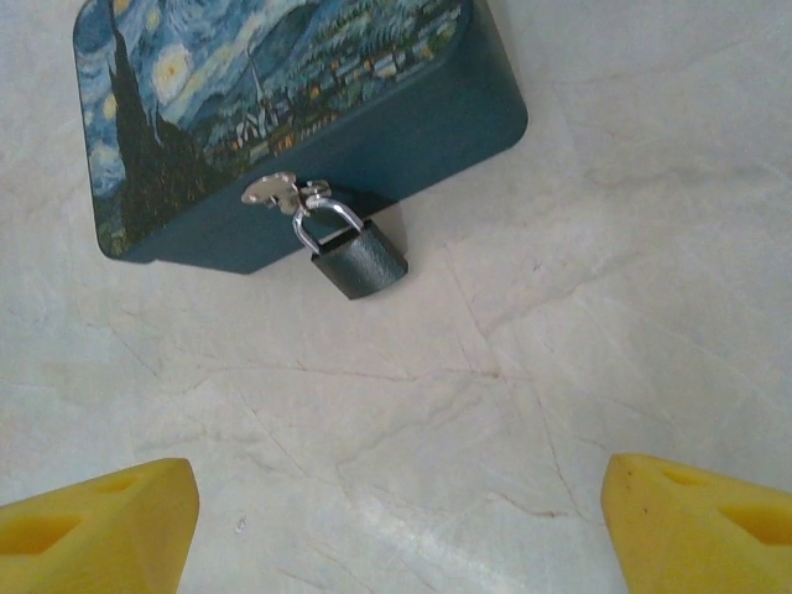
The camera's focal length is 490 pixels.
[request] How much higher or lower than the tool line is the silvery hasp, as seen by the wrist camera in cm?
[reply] 3.0 cm up
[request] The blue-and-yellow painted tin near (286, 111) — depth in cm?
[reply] 15.7 cm
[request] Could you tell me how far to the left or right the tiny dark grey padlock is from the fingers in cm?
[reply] 1.4 cm to the left
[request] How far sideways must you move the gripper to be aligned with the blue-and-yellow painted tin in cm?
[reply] 3.6 cm to the left
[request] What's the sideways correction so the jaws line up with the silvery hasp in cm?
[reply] 4.3 cm to the left
